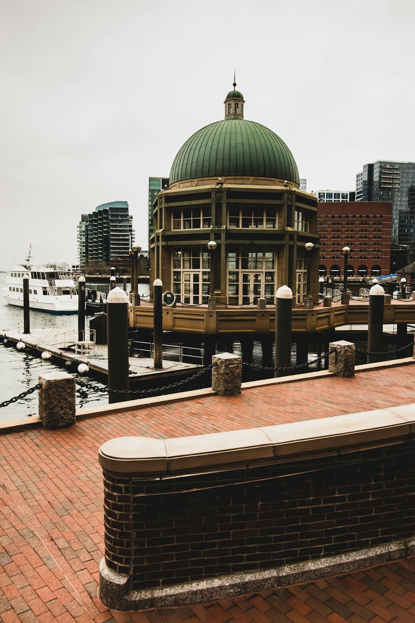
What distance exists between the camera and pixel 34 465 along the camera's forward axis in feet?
22.5

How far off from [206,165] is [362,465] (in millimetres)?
29007

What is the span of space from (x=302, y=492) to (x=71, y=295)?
2478 inches

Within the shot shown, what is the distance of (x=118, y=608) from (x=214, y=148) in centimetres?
3086

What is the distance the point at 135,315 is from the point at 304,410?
702 inches

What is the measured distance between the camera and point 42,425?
28.2ft

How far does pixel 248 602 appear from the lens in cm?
415

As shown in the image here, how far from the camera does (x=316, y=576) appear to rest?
14.6ft

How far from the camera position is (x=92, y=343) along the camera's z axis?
88.3 ft

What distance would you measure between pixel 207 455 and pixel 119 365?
7961 mm

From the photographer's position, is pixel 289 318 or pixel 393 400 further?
pixel 289 318

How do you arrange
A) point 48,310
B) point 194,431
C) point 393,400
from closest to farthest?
point 194,431, point 393,400, point 48,310

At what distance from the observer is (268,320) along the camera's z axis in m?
22.1

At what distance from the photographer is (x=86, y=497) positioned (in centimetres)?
596

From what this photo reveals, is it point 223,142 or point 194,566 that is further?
point 223,142

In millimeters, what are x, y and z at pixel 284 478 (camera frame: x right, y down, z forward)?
(739, 1608, 4207)

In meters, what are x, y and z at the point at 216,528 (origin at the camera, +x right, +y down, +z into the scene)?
(0.08, 2.05, 4.11)

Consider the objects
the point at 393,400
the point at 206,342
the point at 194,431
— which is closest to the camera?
the point at 194,431

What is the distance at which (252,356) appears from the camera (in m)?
29.5

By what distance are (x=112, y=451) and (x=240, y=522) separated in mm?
1426

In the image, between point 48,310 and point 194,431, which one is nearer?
point 194,431

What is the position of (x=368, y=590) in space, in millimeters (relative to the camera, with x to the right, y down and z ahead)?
(1588, 2749, 4293)

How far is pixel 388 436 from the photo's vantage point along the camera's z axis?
14.9 ft
